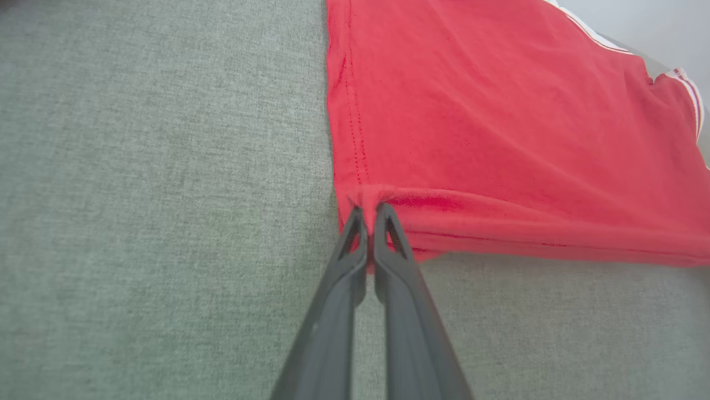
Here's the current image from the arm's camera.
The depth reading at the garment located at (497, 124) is 20.3 centimetres.
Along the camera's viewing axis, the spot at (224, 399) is 11.3 centimetres out.
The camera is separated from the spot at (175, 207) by 12.9 centimetres.
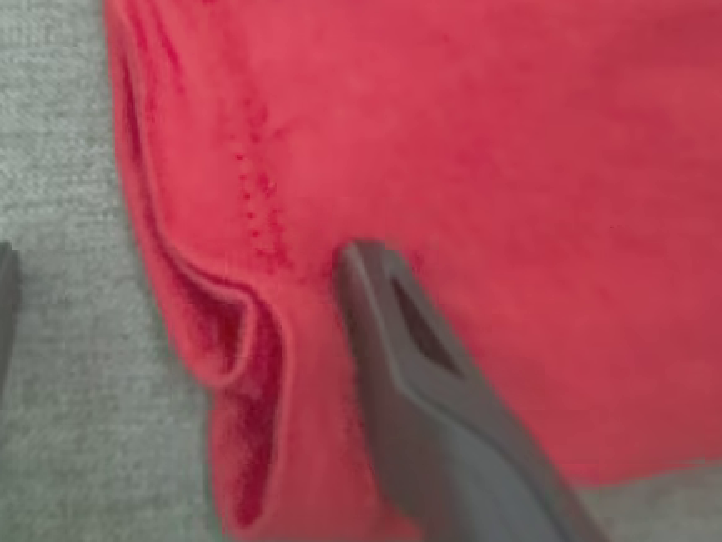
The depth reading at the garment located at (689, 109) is 13.1 centimetres.
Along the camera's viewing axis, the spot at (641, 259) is 12.0 centimetres out.
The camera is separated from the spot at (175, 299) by 9.8 centimetres.
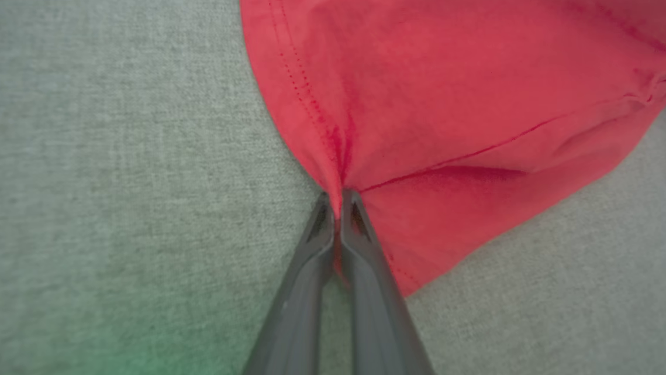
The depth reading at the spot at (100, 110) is 8.7 centimetres.
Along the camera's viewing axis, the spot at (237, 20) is 11.2 centimetres out.
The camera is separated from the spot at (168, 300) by 7.8 centimetres.
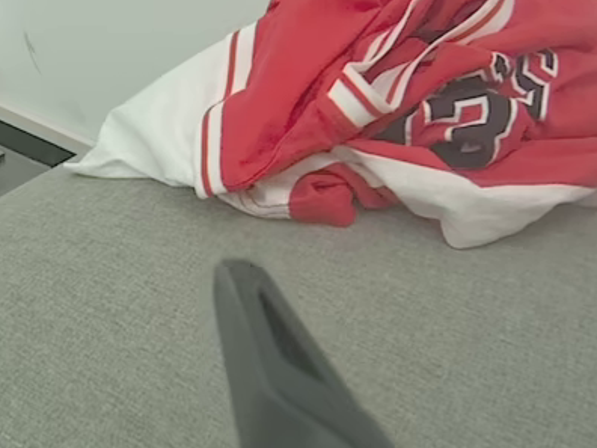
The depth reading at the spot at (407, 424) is 28.0 centimetres.
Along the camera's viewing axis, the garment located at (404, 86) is 38.1 centimetres out.
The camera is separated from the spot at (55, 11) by 94.1 centimetres.
